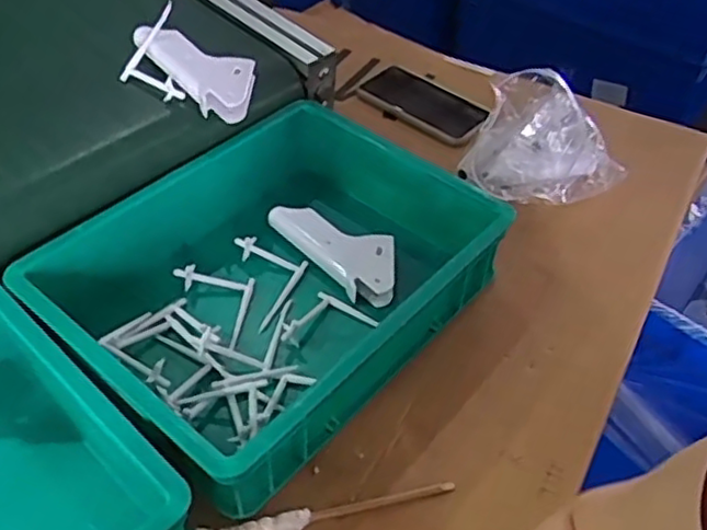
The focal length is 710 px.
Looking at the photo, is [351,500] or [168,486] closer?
[168,486]

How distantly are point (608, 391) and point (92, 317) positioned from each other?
0.432 m

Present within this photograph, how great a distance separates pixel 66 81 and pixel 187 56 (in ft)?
0.377

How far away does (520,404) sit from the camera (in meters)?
0.572

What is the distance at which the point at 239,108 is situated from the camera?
0.646 m

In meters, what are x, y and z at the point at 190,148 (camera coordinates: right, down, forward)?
(-0.152, -0.108, 0.667)

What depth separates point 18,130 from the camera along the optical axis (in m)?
0.621

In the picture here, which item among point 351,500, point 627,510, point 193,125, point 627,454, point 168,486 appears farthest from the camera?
point 627,454

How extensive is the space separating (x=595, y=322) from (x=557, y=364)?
0.240 ft

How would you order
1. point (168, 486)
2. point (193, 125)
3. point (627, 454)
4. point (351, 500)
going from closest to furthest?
point (168, 486) → point (351, 500) → point (193, 125) → point (627, 454)

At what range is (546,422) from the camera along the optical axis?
22.17 inches

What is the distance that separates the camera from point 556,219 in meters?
0.721

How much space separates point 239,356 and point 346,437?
4.34 inches

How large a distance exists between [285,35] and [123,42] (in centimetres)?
16.1

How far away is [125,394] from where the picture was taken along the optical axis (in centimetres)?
49.0

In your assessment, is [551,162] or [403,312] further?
[551,162]

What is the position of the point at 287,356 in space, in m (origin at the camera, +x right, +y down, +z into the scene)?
(-0.055, 0.076, 0.597)

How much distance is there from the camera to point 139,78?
2.211 ft

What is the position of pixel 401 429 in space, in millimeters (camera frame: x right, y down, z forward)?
(38, 130, 563)

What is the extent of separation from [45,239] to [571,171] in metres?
0.524

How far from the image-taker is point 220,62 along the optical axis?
67.3 centimetres

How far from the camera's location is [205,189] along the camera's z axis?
2.233 feet

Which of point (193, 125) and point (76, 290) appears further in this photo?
point (193, 125)
